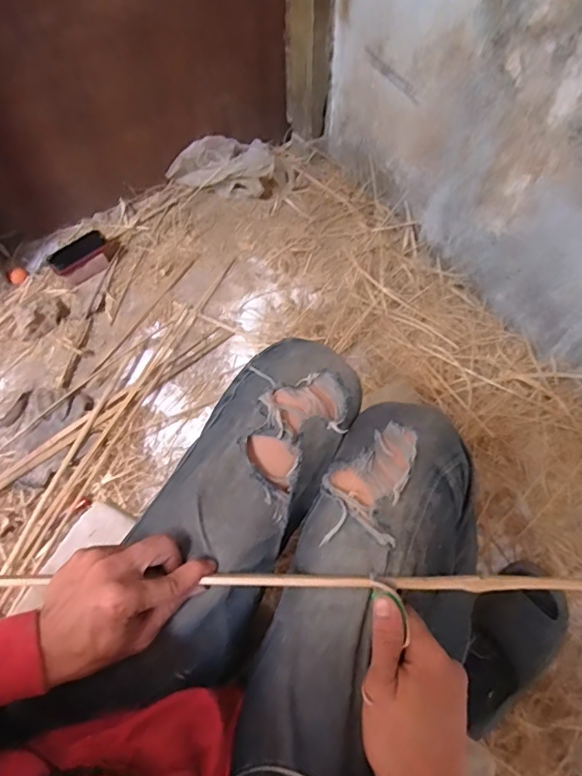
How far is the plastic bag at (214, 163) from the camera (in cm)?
119.6
